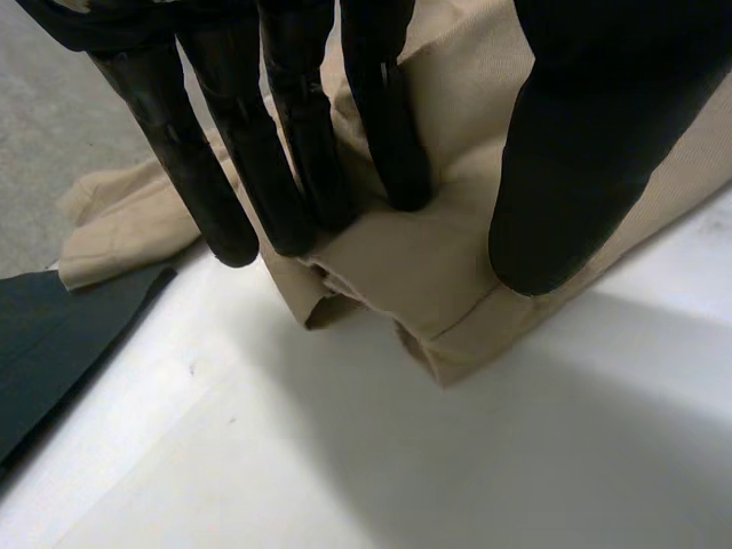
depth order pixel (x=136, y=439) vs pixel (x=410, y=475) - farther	pixel (x=136, y=439)
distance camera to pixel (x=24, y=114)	0.54 meters
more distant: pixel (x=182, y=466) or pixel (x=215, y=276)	pixel (x=215, y=276)
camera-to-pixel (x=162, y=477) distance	0.15 meters
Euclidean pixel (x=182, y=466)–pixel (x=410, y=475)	0.08 meters
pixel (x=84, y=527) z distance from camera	0.15 meters
